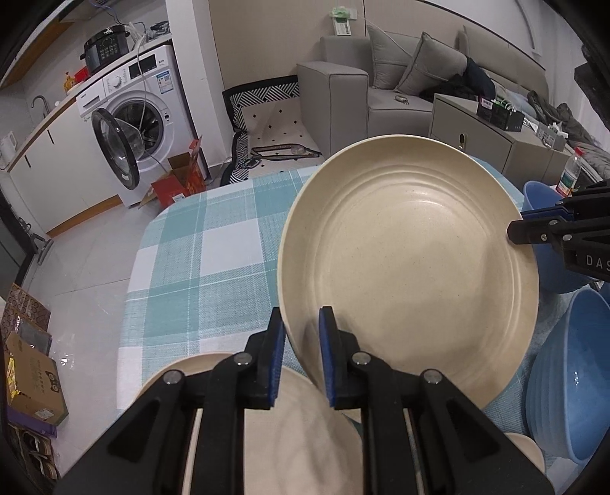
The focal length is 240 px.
The spot at (461,330) is how far from the camera? (Unit: cm)
=> 12.5 cm
Is the spot at (271,74) more in the foreground than the spot at (280,396)?
=> No
Farther one, the spot at (158,134) or the spot at (433,227)?
=> The spot at (158,134)
Which object has the greater depth, the spot at (161,205) or the spot at (246,136)?
=> The spot at (246,136)
Please estimate how far the spot at (461,330) lies from the spot at (280,396). (Unit: cm)
=> 14.1 cm
Determine the distance from the spot at (158,134) to the spot at (271,74). (Unit: cm)
=> 88.4 cm
